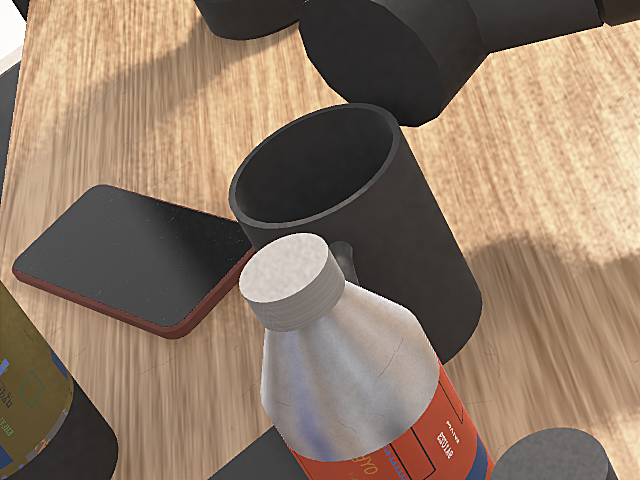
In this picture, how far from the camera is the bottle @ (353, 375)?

Roughly 45.0 centimetres from the viewpoint.

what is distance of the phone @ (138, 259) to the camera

It's about 74.5 centimetres away.

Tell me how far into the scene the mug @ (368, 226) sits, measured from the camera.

Close to 56.1 centimetres.

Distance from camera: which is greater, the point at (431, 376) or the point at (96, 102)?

The point at (96, 102), by depth.

